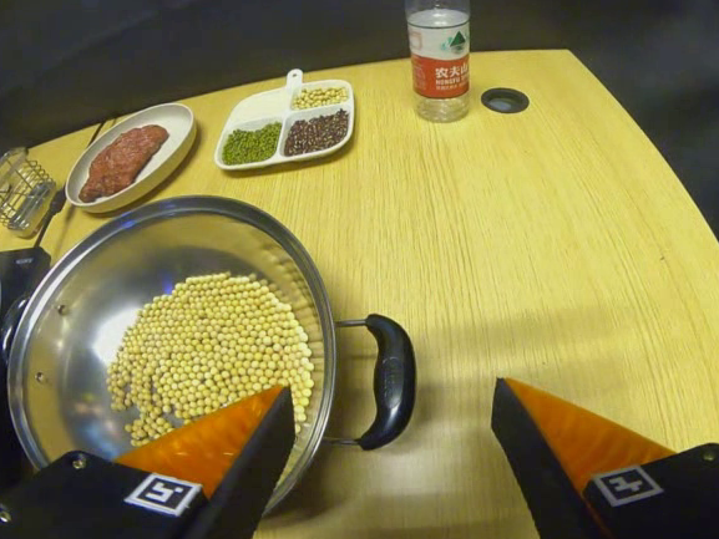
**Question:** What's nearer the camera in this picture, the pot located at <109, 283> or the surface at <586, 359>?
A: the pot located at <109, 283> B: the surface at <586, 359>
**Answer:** B

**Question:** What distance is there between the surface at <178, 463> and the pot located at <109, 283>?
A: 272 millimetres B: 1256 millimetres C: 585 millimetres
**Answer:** A

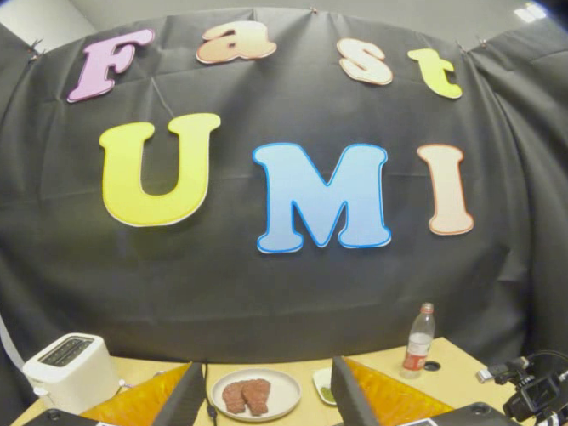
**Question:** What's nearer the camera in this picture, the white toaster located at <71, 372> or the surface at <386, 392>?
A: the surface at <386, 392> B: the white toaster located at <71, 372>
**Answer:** A

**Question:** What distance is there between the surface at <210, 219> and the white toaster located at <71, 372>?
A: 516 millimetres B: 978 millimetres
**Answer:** A

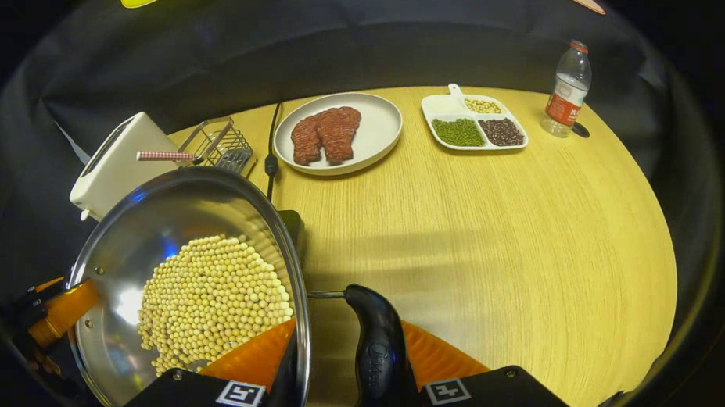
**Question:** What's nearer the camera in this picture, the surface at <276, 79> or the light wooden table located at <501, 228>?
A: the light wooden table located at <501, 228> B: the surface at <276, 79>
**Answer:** A

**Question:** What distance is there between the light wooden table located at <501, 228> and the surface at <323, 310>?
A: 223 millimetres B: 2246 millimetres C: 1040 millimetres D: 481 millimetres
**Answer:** A

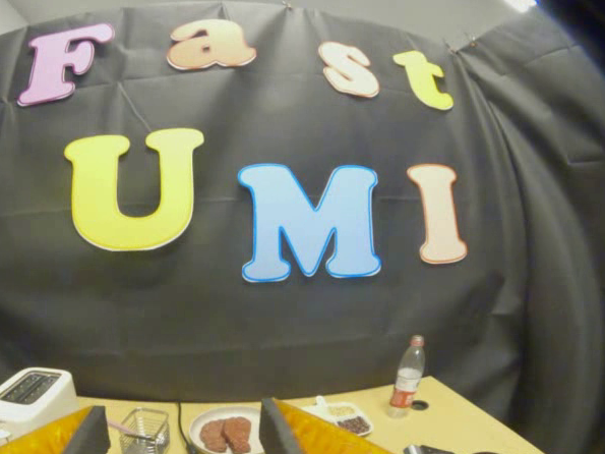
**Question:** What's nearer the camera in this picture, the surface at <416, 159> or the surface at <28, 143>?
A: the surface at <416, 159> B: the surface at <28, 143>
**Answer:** B

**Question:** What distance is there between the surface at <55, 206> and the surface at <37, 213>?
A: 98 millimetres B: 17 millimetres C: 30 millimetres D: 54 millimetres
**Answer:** D

